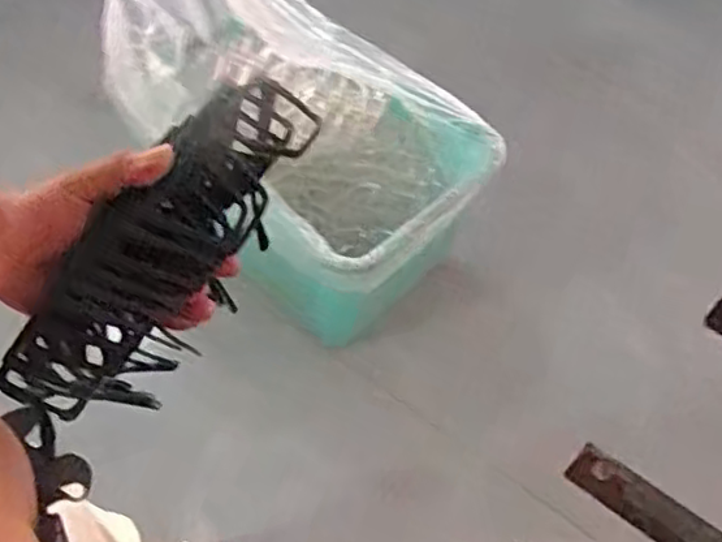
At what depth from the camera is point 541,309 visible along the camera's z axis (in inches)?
61.46

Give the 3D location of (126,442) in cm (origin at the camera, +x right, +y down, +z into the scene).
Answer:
(-39.4, 28.8, 134.5)

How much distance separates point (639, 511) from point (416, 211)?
0.85 metres

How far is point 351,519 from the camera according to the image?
1500mm

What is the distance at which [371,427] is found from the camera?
60.60 inches

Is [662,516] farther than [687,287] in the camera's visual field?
No

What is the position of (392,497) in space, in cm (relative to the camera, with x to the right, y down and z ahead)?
(5.8, 41.9, 150.2)

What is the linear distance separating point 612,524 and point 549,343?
34.2 centimetres

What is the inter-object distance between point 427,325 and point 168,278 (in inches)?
46.54

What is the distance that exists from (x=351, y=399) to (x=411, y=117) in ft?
1.71

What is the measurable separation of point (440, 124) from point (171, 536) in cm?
84.5

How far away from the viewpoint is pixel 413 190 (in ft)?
4.50

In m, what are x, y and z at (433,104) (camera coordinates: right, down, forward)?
(0.130, -0.297, 1.452)

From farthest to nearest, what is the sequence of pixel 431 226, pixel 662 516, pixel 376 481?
pixel 376 481 > pixel 431 226 > pixel 662 516

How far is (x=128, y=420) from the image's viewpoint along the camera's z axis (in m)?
1.36

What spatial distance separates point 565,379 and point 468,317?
0.22m

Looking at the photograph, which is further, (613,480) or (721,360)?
(721,360)

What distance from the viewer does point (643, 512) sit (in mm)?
592

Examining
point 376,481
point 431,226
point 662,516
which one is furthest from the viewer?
point 376,481

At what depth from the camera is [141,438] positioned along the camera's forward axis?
135.3 cm

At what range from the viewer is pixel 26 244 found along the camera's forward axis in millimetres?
454

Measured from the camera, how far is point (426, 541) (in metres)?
1.47

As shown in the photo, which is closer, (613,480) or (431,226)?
(613,480)
